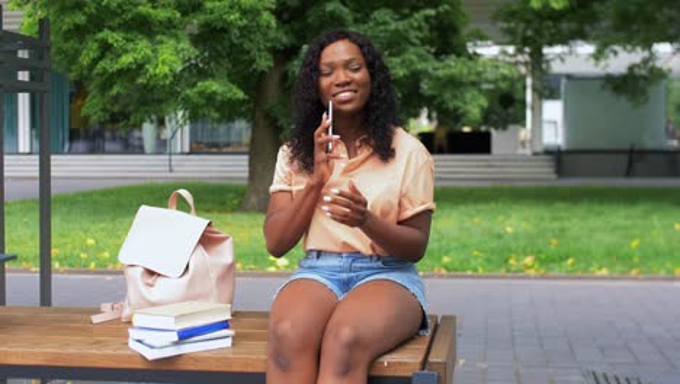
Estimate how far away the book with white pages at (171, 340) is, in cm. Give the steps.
Opposite edges: (128, 334), (234, 334)
True span ≈ 35.1 cm
Apparent span = 234 − 128 = 106 px
Focal length ≈ 1100 px
Depth = focal length × true span / apparent span = 1100 × 35.1 / 106 = 364.2 cm
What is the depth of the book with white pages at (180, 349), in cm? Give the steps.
Opposite edges: (129, 347), (232, 345)
True span ≈ 33.9 cm
Apparent span = √((232 − 129)² + (347 − 345)²) = 103 px
Depth = focal length × true span / apparent span = 1100 × 33.9 / 103 = 362.0 cm
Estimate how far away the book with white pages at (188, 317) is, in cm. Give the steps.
Opposite edges: (132, 323), (231, 308)
True span ≈ 33.3 cm
Apparent span = √((231 − 132)² + (323 − 308)²) = 100 px
Depth = focal length × true span / apparent span = 1100 × 33.3 / 100 = 366.3 cm
